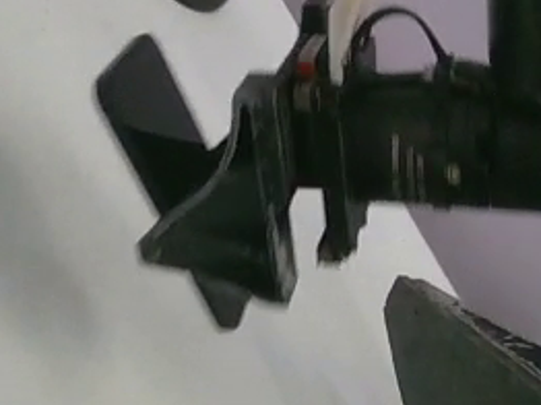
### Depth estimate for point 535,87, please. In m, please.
~0.287 metres

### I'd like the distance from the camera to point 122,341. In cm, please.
~50.1 centimetres

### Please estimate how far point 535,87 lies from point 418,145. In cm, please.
~5.4 centimetres

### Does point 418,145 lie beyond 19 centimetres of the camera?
yes

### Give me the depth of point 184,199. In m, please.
~0.383 metres

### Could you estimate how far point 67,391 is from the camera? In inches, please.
~17.9 inches

